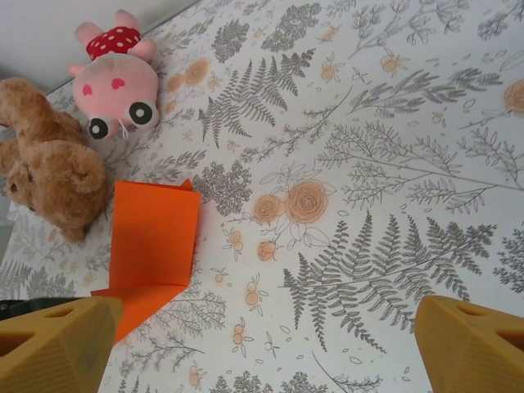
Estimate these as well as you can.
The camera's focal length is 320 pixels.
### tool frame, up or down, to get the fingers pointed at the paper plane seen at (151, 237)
down

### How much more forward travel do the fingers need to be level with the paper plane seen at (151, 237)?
approx. 8.1 in

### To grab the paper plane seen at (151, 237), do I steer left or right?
left

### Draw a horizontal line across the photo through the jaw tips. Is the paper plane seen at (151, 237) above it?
yes

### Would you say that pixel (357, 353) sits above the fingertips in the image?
no

